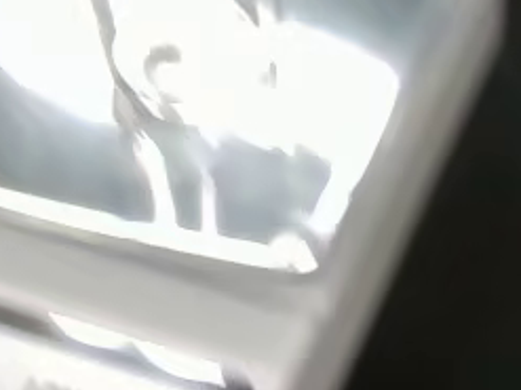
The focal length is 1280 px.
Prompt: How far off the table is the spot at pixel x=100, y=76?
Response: It's 72 mm up.

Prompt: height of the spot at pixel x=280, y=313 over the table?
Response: Its height is 60 mm.

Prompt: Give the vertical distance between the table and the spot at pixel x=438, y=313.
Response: It's 0 mm up.

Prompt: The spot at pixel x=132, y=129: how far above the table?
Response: It's 73 mm up.

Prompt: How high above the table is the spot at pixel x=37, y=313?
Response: It's 53 mm up.

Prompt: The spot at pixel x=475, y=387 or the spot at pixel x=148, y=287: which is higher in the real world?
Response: It's the spot at pixel x=148, y=287.

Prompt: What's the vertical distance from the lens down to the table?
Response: The camera is at 334 mm.

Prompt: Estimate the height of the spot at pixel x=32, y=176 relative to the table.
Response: It's 73 mm up.

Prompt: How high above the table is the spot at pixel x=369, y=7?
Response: It's 73 mm up.

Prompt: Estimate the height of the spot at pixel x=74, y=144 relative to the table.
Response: Its height is 73 mm.

